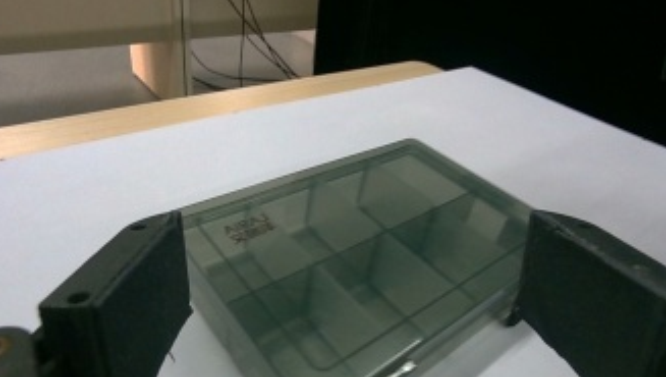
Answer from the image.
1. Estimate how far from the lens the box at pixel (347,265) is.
24.4 centimetres
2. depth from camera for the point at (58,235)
26.9 centimetres
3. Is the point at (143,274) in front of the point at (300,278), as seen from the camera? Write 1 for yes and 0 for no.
1
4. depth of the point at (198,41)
250.5 centimetres
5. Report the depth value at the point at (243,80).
219.7 centimetres
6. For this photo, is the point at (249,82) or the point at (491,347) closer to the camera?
The point at (491,347)
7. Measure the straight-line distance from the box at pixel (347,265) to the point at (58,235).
18.2 centimetres
